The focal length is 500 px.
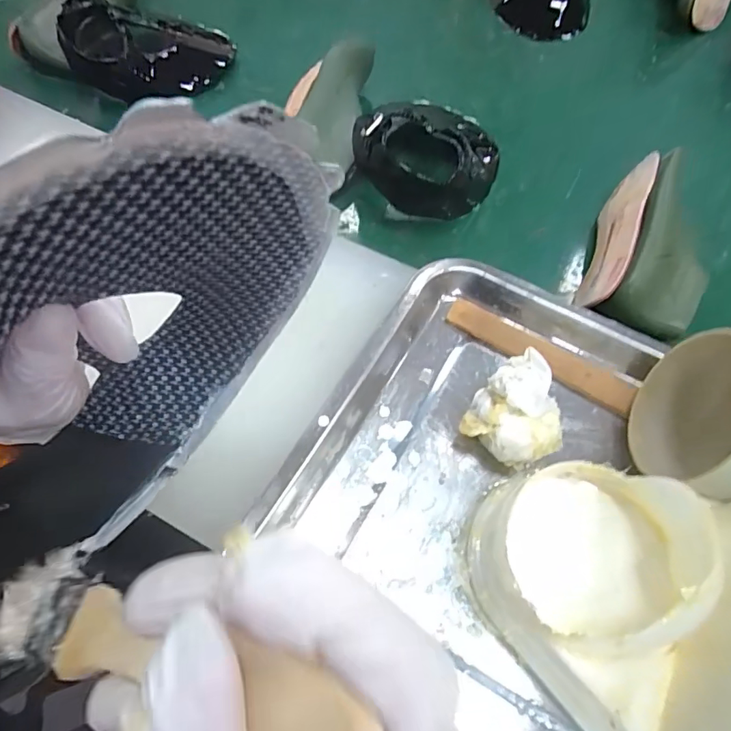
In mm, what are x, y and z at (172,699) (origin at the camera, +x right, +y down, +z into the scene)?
(-31, 54, 81)

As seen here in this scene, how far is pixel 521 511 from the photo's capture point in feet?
0.793

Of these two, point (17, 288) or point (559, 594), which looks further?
point (559, 594)

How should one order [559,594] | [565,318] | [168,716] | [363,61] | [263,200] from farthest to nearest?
[363,61]
[565,318]
[559,594]
[263,200]
[168,716]

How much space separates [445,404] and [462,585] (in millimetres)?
110

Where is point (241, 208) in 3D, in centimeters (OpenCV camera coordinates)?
(-3.6, -4.6, 14.6)

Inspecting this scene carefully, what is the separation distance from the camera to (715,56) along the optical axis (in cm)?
62.3

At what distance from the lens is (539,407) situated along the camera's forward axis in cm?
29.3

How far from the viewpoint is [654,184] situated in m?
0.412

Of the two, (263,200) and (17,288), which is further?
(263,200)

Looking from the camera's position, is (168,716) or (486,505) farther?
(486,505)

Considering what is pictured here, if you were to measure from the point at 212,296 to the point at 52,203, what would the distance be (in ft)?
0.304

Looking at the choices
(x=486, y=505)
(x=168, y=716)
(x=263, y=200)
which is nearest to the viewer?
(x=168, y=716)

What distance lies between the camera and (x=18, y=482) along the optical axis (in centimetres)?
21.0

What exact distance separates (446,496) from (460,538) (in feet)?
0.083

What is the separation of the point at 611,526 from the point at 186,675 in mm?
242

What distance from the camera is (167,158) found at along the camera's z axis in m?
0.111

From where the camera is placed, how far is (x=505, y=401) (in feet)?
0.948

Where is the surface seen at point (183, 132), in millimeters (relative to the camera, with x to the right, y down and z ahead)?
(-38, -49, 106)

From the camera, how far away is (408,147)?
21.04 inches

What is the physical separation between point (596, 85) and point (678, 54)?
148 millimetres

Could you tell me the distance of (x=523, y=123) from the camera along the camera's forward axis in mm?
546

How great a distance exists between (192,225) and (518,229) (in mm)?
401
